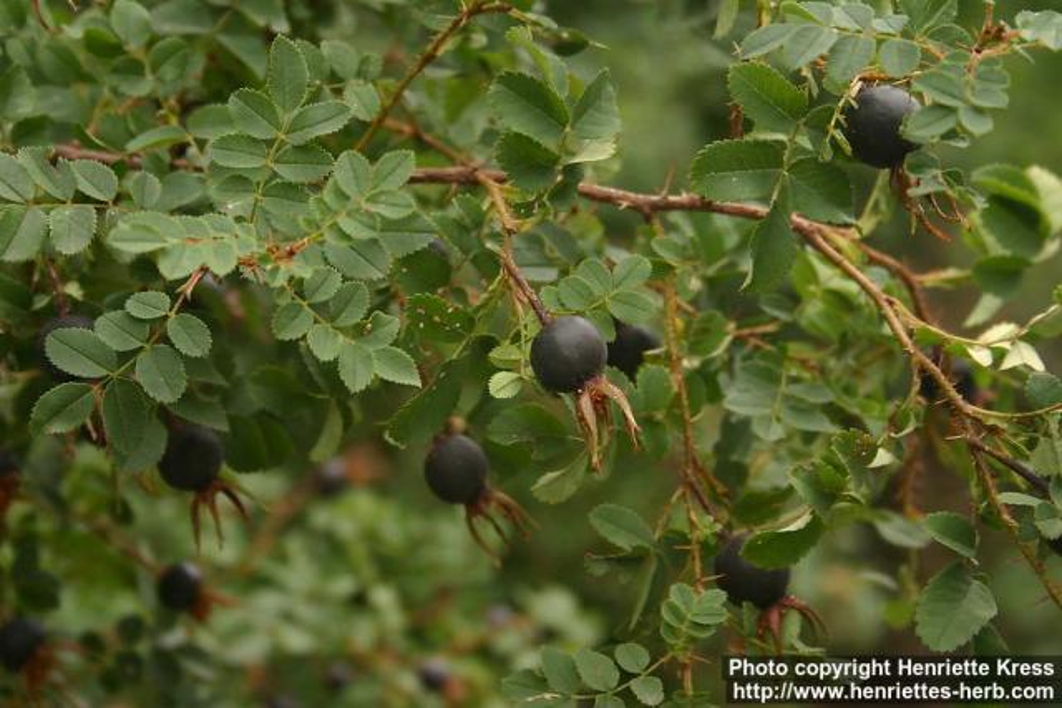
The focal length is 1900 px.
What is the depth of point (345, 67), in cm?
34.8
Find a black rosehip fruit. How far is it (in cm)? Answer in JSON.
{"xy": [878, 125], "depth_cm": 29.5}
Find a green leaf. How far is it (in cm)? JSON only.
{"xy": [772, 249], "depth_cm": 30.4}
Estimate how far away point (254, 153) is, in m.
0.30
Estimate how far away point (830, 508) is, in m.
0.30
